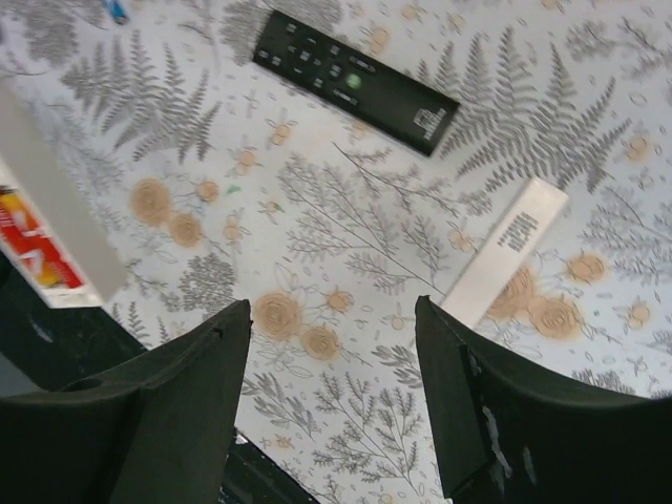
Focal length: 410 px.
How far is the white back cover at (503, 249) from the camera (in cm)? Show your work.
Actual size ≈ 2.7 cm
Opposite edges: (488, 239), (521, 263)
Size in the image = sqrt((521 - 488)^2 + (263 - 239)^2) = 41 px
Distance = focal length * actual size / size in the image = 410 * 2.7 / 41 = 27.0 cm
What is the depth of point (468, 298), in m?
0.292
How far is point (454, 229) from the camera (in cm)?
29.2
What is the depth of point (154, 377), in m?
0.079
